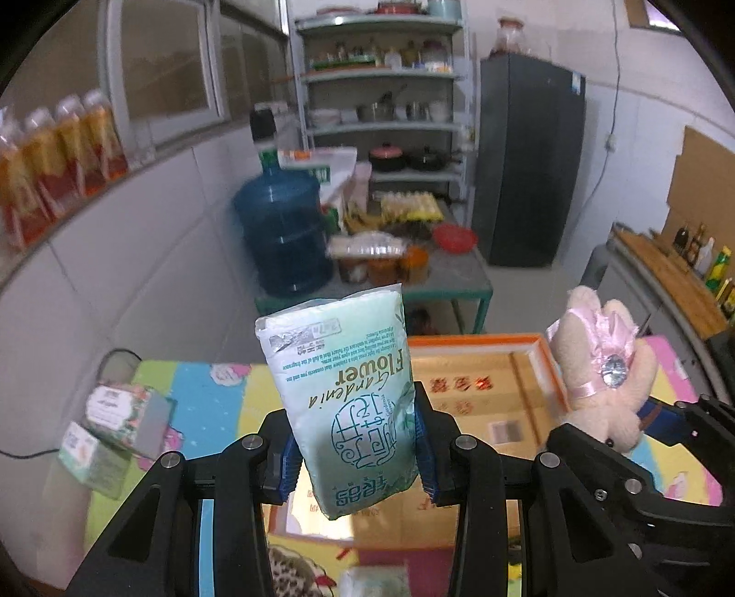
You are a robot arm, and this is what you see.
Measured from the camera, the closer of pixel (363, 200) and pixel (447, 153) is pixel (363, 200).
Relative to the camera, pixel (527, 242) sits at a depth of 5.4 ft.
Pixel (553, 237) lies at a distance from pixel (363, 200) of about 4.6 ft.
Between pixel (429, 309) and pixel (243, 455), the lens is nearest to pixel (243, 455).
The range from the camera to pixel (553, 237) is 5.3 ft.
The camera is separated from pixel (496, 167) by 4.7 ft.
